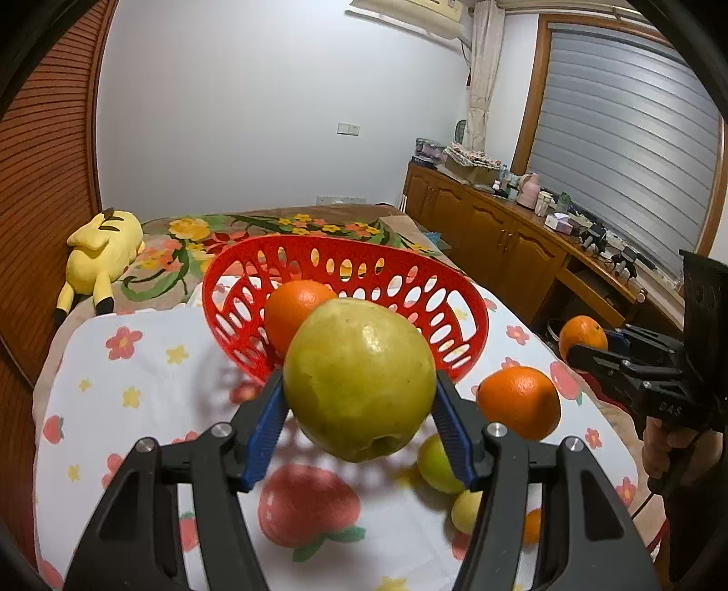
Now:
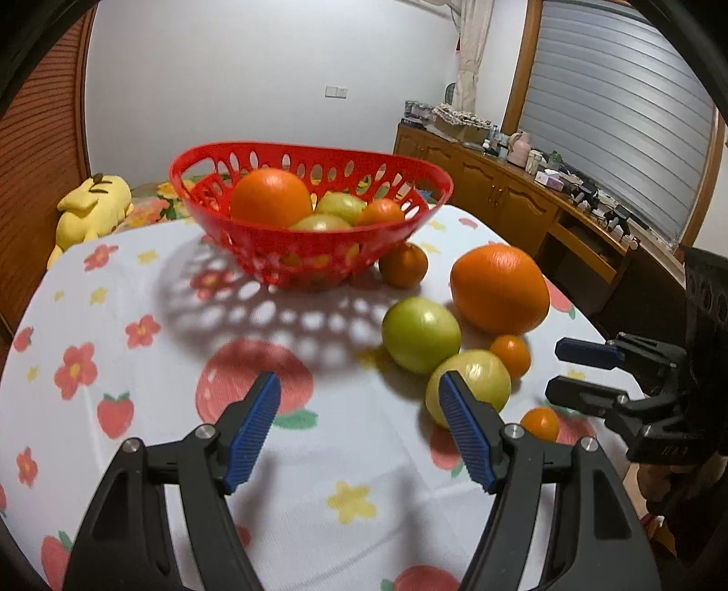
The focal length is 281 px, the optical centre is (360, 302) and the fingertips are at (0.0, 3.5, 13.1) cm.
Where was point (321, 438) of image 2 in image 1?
[368, 547]
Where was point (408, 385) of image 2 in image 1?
[436, 499]
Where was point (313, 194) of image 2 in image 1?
[342, 292]
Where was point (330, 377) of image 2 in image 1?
[373, 497]
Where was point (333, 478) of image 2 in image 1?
[379, 574]
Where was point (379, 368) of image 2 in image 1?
[413, 487]
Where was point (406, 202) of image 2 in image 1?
[437, 315]
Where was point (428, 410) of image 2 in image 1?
[452, 521]
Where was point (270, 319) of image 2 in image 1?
[314, 444]
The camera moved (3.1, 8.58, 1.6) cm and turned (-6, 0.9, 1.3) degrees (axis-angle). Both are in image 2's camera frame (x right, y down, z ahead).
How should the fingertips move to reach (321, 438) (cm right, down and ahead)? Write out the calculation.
Match in image 1: (368, 547)
Lens distortion: too large to triangulate
Depth by eye ≈ 15.1 cm
Right of the camera ≈ -2.4 cm
Down from the camera ≈ 8.1 cm
From the fingertips = (right, down, depth) - fingertips = (-2.4, 8.1, 15.1) - (0.0, 3.5, 13.1) = (-2.4, 4.6, 2.0) cm
Between the fingers? no
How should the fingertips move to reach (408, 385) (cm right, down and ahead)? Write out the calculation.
Match in image 1: (436, 499)
Lens distortion: too large to triangulate
Depth by eye ≈ 19.0 cm
Right of the camera ≈ 3.4 cm
Down from the camera ≈ 5.9 cm
From the fingertips = (right, down, depth) - fingertips = (3.4, 5.9, 19.0) - (0.0, 3.5, 13.1) = (3.4, 2.4, 5.9) cm
Between the fingers? no
